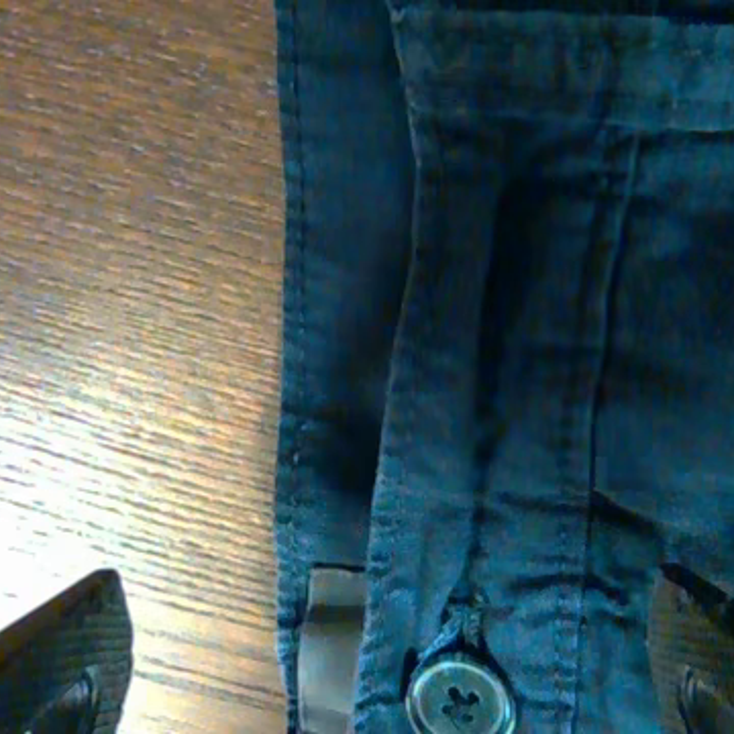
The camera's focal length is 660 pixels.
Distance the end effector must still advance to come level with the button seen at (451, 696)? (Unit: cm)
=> 1.0cm
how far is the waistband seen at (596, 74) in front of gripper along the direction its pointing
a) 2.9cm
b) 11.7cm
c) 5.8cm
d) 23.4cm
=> a) 2.9cm
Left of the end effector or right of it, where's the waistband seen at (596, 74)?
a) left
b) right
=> b) right
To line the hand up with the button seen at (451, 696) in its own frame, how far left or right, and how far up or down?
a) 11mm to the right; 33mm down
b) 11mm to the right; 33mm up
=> a) 11mm to the right; 33mm down
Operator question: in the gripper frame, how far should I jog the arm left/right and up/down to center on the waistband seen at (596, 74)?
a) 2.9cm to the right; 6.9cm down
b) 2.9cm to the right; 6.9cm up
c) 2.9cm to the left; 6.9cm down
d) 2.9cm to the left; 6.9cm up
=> b) 2.9cm to the right; 6.9cm up
